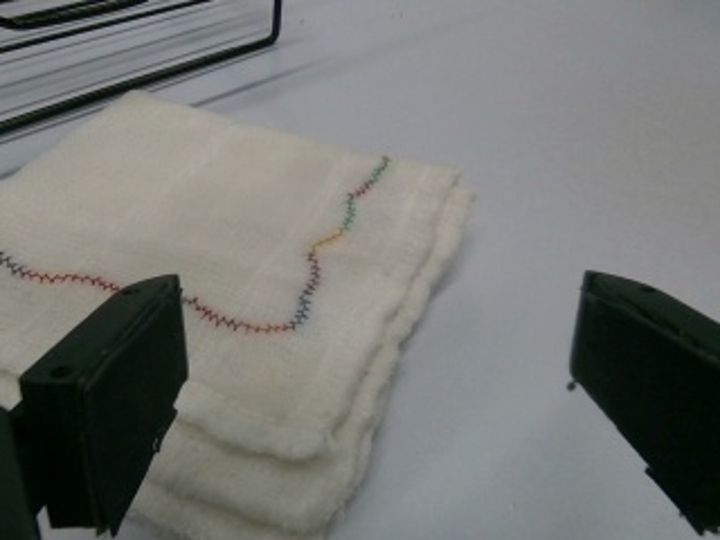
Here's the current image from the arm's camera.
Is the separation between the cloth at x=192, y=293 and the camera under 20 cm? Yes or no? yes
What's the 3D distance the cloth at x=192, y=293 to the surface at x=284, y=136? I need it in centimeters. 8.4 cm
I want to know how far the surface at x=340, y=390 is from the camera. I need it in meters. 0.137 m
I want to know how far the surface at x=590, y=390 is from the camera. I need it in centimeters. 9.5 cm
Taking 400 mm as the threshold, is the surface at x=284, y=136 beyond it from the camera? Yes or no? no
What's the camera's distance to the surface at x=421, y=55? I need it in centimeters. 27.3 cm
